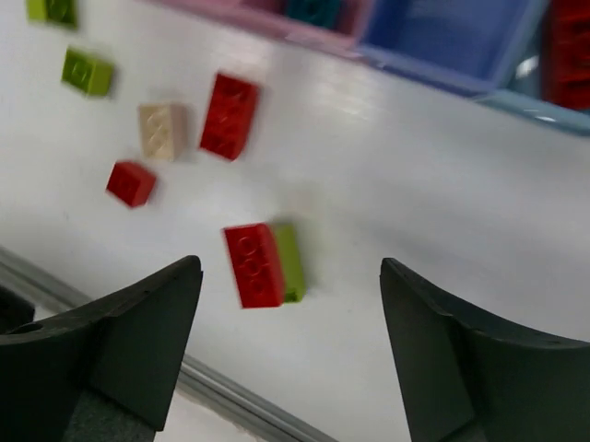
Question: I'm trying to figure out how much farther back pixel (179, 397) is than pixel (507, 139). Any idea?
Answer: approx. 5.7 inches

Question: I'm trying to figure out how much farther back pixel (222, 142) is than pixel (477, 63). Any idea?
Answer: approx. 2.0 inches

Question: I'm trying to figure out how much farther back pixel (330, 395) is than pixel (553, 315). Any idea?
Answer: approx. 3.0 inches

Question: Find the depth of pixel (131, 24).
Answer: approx. 12.0 inches

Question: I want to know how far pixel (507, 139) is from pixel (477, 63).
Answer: approx. 2.2 inches

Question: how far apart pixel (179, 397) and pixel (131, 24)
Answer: approx. 14.6 inches

